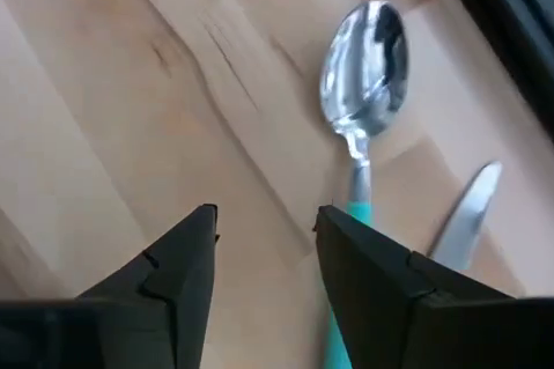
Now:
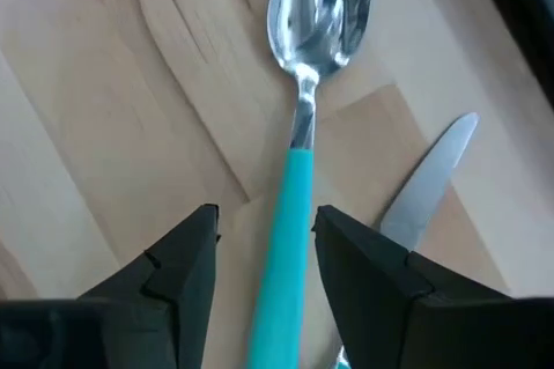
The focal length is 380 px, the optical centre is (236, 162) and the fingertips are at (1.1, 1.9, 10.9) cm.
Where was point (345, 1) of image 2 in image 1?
[391, 81]
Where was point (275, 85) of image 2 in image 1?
[328, 144]
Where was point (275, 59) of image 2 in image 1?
[328, 123]
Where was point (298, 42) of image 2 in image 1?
[351, 113]
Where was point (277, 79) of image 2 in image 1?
[328, 139]
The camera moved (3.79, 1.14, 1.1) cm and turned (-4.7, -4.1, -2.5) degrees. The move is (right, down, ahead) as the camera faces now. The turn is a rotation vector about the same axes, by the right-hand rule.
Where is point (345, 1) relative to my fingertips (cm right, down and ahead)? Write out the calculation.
Same point in image 1: (391, 81)
Lens distortion: small
Corrected for the turn = (391, 81) rotated by (4.7, 4.1, 2.5) degrees = (432, 52)
Shift in x = 432 - 345 = 87 px
Pixels from centre = 432 - 236 = 196 px
Depth = (focal length × move right - pixels from centre × move ahead) / shift = (380 × 3.79 - 196 × 1.1) / 87 = (1440.2 - 215.6) / 87 = 1224.6 / 87 = 14.1 cm
Right of the camera = (x - centre x) × depth / focal length = (345 - 236) × 14.1 / 380 = 4.0 cm
Down from the camera = (y - centre y) × depth / focal length = (1 - 162) × 14.1 / 380 = -6.0 cm
From the fingertips = (right, down, depth) - fingertips = (4.0, -6.0, 14.1) - (1.1, 1.9, 10.9) = (2.9, -7.9, 3.2) cm
Between the fingers? no
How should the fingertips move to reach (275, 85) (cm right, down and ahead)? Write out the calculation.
Same point in image 1: (328, 144)
Lens distortion: small
Corrected for the turn = (328, 144) rotated by (4.7, 4.1, 2.5) degrees = (360, 117)
Shift in x = 360 - 275 = 85 px
Pixels from centre = 360 - 236 = 124 px
Depth = (focal length × move right - pixels from centre × move ahead) / shift = (380 × 3.79 - 124 × 1.1) / 85 = (1440.2 - 136.4) / 85 = 1303.8 / 85 = 15.3 cm
Right of the camera = (x - centre x) × depth / focal length = (275 - 236) × 15.3 / 380 = 1.6 cm
Down from the camera = (y - centre y) × depth / focal length = (85 - 162) × 15.3 / 380 = -3.1 cm
From the fingertips = (right, down, depth) - fingertips = (1.6, -3.1, 15.3) - (1.1, 1.9, 10.9) = (0.5, -5.0, 4.4) cm
Between the fingers? no
